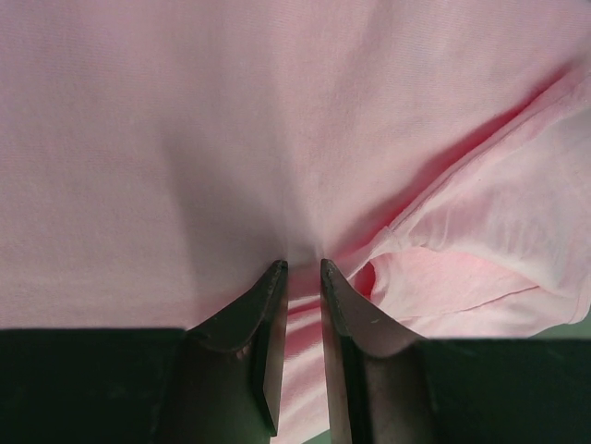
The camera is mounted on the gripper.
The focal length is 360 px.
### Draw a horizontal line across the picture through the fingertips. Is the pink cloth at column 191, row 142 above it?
yes

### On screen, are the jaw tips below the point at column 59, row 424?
no

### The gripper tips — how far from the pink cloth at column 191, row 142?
~68 mm

